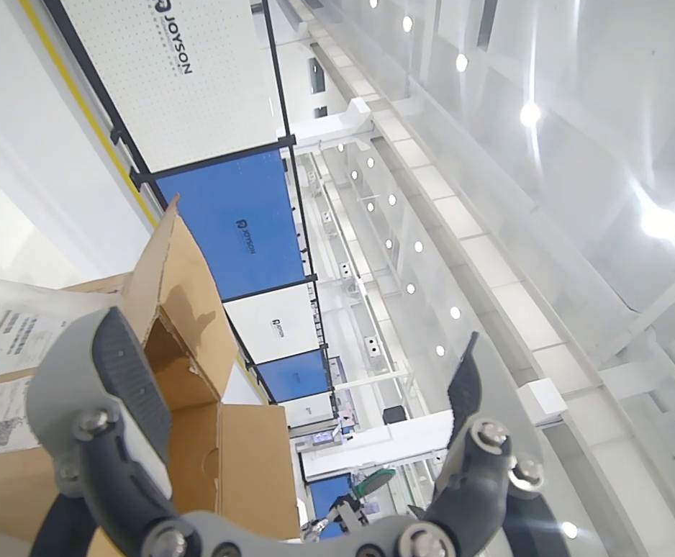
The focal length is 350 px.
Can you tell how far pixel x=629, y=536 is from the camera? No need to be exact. That's 387 cm.
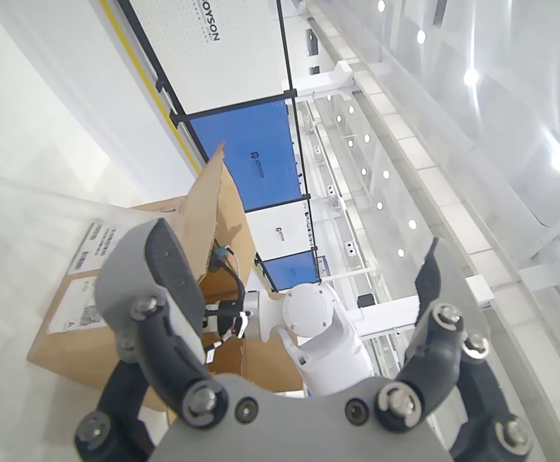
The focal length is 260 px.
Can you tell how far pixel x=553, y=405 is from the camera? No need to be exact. That's 333 cm.
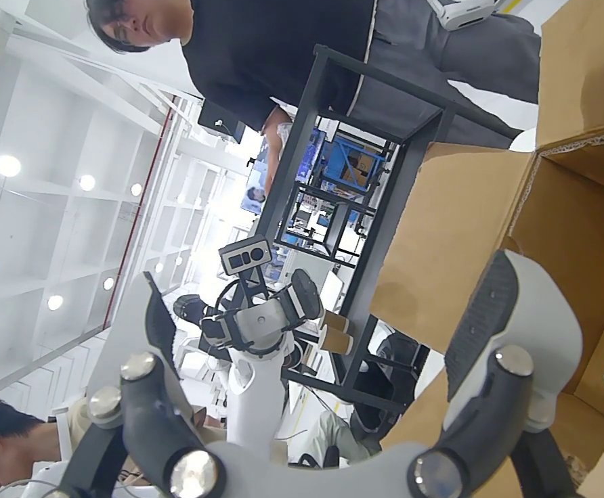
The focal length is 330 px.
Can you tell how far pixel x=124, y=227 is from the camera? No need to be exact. That's 540 cm.
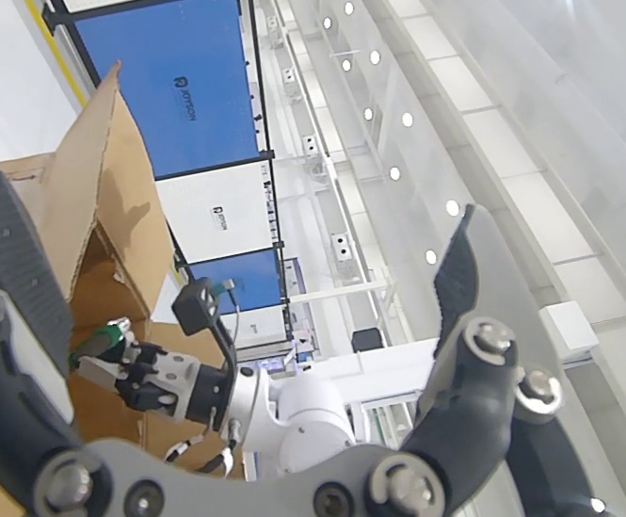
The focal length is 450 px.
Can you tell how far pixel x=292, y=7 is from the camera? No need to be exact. That's 755 cm.
